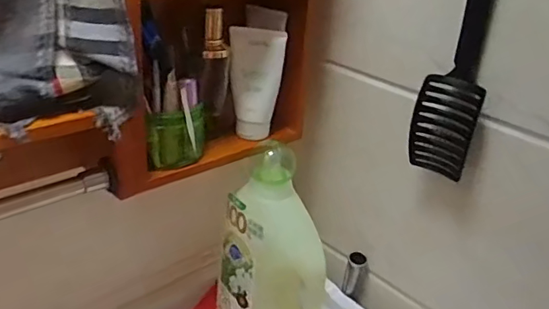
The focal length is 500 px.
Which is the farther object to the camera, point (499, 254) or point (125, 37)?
point (499, 254)

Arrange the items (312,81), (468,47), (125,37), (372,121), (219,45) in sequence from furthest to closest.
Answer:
(312,81), (372,121), (219,45), (468,47), (125,37)

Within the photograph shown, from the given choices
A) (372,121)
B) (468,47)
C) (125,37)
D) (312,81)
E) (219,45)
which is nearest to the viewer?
(125,37)

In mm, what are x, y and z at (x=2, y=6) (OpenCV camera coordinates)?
(-222, -122, 432)

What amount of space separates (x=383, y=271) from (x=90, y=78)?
49.9cm

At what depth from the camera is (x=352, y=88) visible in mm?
687

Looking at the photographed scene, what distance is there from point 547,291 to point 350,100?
1.145 ft

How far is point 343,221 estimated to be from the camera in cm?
77.4

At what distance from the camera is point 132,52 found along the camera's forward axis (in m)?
0.454

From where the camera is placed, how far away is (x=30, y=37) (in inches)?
17.33

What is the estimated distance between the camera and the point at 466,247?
2.078 feet

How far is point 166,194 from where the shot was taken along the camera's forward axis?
795 mm

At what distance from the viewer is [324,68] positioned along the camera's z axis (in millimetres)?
725

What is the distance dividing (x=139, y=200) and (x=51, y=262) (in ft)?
0.455

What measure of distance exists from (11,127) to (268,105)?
289 mm

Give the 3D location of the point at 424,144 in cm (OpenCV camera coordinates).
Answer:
(18.0, -1.1, 57.9)

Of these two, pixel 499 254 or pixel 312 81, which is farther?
pixel 312 81

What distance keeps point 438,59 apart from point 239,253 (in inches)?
13.72

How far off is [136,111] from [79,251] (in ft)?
1.109

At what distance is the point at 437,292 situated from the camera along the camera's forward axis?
27.19 inches

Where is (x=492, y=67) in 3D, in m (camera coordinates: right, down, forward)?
(0.251, -0.100, 0.544)

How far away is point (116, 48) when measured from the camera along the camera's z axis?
452 mm

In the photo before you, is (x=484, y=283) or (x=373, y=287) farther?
(x=373, y=287)
